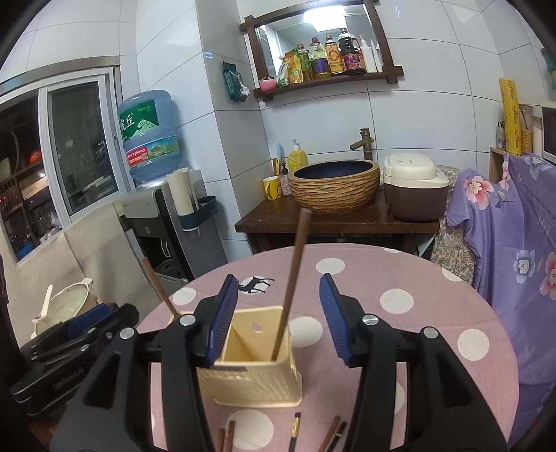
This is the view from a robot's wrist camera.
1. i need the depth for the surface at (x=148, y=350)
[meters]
0.064
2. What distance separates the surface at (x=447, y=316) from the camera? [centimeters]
27.4
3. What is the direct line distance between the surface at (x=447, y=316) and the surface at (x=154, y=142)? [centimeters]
104.9
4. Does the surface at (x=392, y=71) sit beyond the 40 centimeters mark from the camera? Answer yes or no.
yes
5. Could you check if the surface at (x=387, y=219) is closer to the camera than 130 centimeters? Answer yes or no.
yes
